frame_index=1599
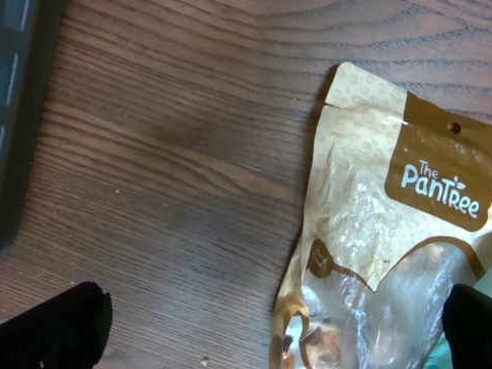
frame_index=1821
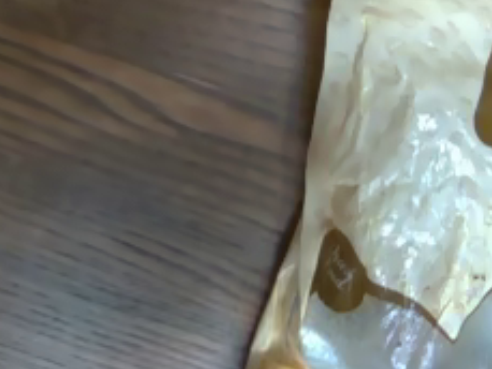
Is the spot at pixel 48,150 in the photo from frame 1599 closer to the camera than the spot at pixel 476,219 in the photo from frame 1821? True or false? False.
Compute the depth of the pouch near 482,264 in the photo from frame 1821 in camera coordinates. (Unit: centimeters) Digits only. 18.3
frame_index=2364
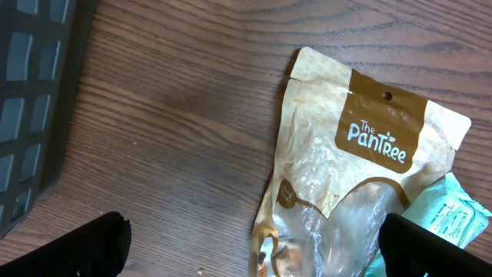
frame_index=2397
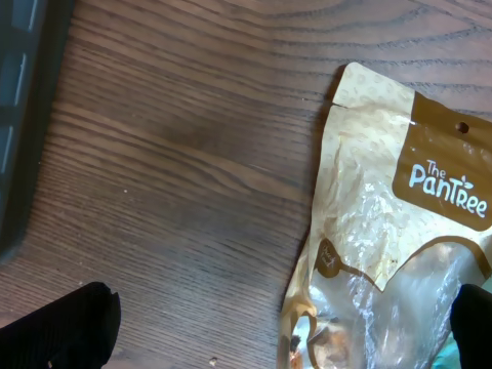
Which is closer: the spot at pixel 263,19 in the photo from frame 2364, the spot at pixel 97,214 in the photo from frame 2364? spot at pixel 263,19 in the photo from frame 2364
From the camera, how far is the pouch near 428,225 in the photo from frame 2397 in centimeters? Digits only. 17.2
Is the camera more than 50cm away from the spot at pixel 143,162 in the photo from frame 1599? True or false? False.
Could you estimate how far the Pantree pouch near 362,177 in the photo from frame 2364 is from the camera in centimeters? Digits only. 18.2
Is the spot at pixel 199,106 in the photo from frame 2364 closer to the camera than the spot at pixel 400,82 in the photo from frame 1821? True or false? False.
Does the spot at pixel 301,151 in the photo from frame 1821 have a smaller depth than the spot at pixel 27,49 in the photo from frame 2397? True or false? False.
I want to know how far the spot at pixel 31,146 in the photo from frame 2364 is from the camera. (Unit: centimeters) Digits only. 16.5
